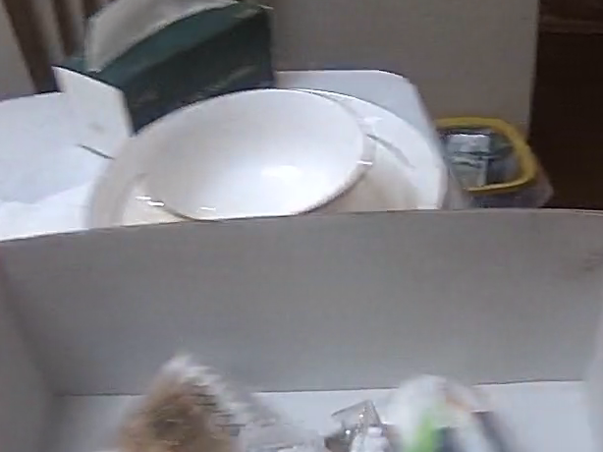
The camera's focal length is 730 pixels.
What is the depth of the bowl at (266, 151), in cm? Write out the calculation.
Real size: about 11.4 cm
Edge pixels: (149, 161), (371, 145)
Apparent size = sqrt((371 - 149)^2 + (161 - 145)^2) = 223 px
Depth = focal length * real size / apparent size = 730 * 11.4 / 223 = 37.3 cm
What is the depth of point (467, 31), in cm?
121.5
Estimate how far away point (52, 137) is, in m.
0.561
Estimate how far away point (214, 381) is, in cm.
30.7
